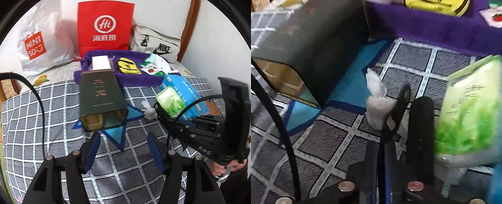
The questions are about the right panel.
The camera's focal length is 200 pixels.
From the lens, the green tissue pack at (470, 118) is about 11.1 centimetres away.
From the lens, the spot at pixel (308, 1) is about 21.0 centimetres away.
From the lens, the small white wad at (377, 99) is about 14.8 centimetres away.
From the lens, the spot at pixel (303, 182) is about 14.1 centimetres away.
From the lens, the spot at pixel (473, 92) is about 11.8 centimetres away.
